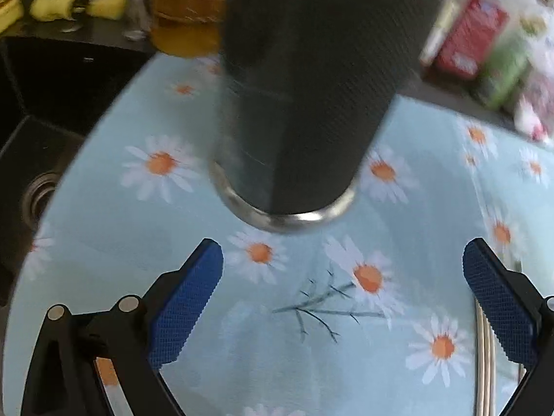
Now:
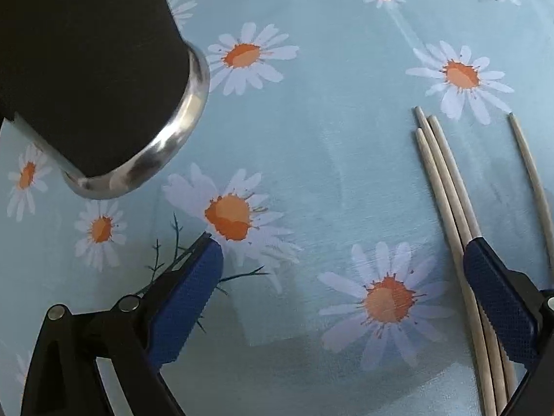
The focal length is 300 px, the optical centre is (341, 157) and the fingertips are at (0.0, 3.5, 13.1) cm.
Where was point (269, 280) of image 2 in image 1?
[385, 321]
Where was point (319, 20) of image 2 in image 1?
[431, 165]
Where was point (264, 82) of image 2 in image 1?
[397, 200]
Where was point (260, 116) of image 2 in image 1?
[393, 221]
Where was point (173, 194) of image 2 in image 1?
[330, 251]
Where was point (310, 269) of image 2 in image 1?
[409, 320]
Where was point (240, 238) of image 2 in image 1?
[373, 292]
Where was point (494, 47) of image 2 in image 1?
[524, 216]
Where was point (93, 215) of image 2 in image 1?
[252, 238]
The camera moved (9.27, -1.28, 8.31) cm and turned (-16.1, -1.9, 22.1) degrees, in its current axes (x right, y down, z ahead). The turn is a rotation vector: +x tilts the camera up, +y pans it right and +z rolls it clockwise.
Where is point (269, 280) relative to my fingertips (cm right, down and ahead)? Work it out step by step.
In image 1: (385, 321)
Lens distortion: too large to triangulate
Depth ~ 11.0 cm
Right of the camera ~ -2.9 cm
Down from the camera ~ 4.9 cm
Offset = (right, down, depth) - fingertips = (-2.9, 4.9, 11.0) - (0.0, 3.5, 13.1) = (-2.9, 1.4, -2.1) cm
Between the fingers? maybe
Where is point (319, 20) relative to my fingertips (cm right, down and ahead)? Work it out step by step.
In image 1: (431, 165)
Lens distortion: small
With the camera's turn undone = (431, 165) rotated by (16.1, 1.9, -22.1) degrees = (426, 41)
Disparity in x = 426 - 319 = 107 px
Pixels from centre = 426 - 341 = 85 px
Depth = (focal length * move right - pixels from centre * move ahead) / disparity = (300 * 9.27 - 85 * 8.31) / 107 = (2781 - 706.35) / 107 = 2074.65 / 107 = 19.4 cm
Right of the camera ~ -1.5 cm
Down from the camera ~ -9.5 cm
Offset = (right, down, depth) - fingertips = (-1.5, -9.5, 19.4) - (0.0, 3.5, 13.1) = (-1.5, -13.0, 6.3) cm
Between the fingers? no
